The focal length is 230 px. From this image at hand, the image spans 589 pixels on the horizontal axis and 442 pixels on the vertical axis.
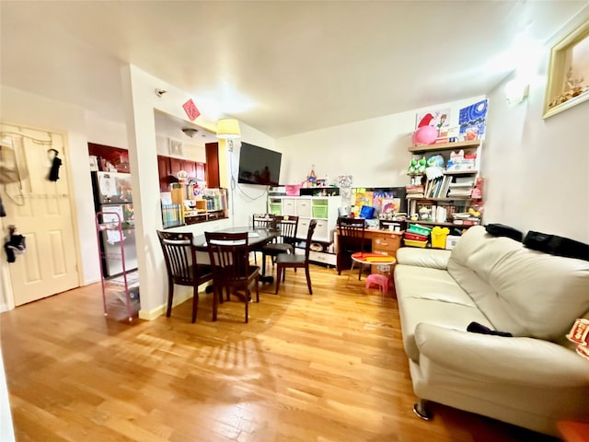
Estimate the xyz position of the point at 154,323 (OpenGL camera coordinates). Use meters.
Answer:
(-1.38, -1.01, -2.24)

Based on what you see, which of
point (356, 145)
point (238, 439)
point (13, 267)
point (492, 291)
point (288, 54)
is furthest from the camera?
point (356, 145)

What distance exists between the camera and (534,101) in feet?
6.26

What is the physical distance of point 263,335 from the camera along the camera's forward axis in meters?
2.03

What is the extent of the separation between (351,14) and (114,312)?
343 centimetres

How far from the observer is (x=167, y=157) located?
4121 millimetres

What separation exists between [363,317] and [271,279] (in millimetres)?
1380

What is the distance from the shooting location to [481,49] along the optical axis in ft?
6.19

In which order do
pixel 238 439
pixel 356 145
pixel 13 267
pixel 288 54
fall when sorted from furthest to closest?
pixel 356 145 > pixel 13 267 > pixel 288 54 > pixel 238 439

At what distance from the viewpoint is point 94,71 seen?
86.1 inches

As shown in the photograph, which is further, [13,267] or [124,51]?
[13,267]

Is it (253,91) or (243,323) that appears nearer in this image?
(243,323)

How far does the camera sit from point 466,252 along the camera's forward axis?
2.10 m

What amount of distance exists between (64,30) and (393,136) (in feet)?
12.2

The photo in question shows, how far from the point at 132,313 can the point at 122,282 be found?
86cm

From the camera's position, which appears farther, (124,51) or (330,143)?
(330,143)

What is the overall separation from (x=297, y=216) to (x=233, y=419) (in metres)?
2.61

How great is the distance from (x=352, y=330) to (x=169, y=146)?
4239mm

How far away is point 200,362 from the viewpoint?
1717 mm

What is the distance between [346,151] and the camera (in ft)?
13.0

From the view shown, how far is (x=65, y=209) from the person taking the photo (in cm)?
298

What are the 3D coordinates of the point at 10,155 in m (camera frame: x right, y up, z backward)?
(-3.15, 0.73, -2.53)

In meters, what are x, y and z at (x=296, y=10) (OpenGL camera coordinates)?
(0.02, 1.38, -1.49)
